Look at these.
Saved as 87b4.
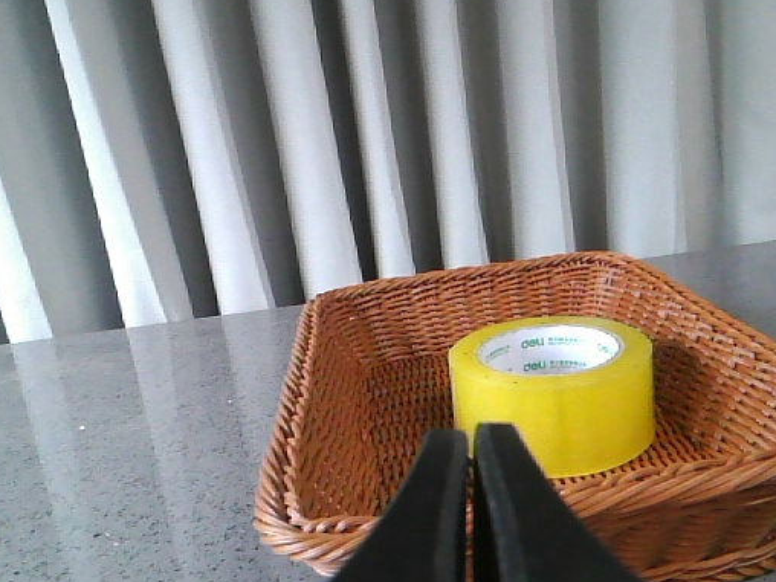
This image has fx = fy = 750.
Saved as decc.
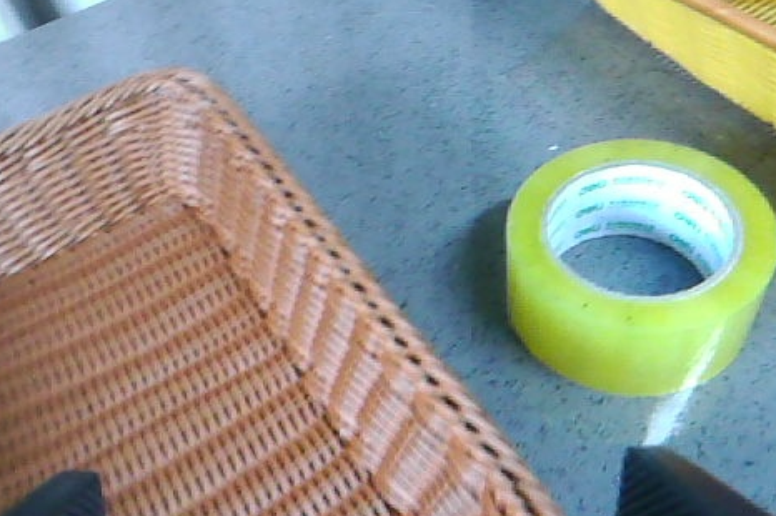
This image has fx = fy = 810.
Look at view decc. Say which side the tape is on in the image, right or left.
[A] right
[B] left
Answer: [A]
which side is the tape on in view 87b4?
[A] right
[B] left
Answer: [A]
